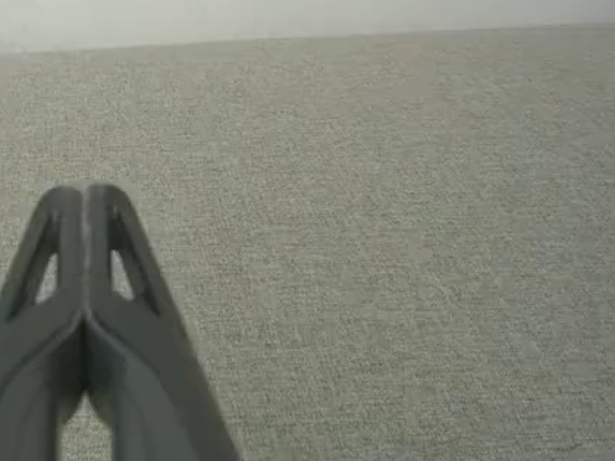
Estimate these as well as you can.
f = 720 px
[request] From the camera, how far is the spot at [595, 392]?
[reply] 28.6 cm
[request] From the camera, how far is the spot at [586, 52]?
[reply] 49.5 cm
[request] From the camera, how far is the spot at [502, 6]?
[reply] 66.8 cm
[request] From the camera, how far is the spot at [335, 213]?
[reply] 33.3 cm
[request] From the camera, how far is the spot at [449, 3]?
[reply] 65.4 cm
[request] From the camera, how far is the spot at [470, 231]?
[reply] 33.5 cm
